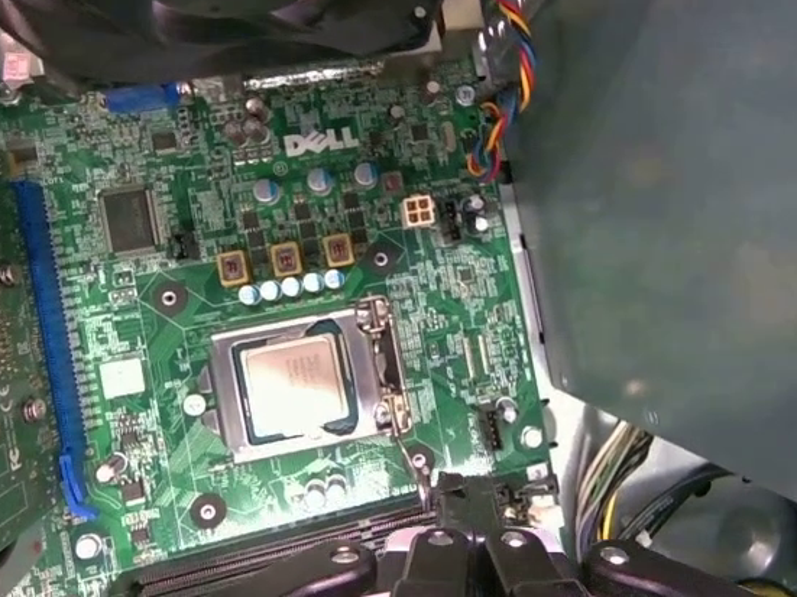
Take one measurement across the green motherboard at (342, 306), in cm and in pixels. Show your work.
Physical span ≈ 16.1 cm
Endpoints: (65, 342), (517, 284)
Span in pixels = √((517 − 65)² + (342 − 284)²) = 456 px
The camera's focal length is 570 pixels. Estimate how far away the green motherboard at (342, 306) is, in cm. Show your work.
Depth = focal length × physical span ÷ span in pixels = 570 × 16.1 ÷ 456 = 20.1 cm
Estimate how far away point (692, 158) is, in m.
0.12
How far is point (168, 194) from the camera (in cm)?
20.1
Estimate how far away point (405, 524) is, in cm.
20.5
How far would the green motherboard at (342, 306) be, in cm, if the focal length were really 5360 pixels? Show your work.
Depth = focal length × physical span ÷ span in pixels = 5360 × 16.1 ÷ 456 = 189.2 cm
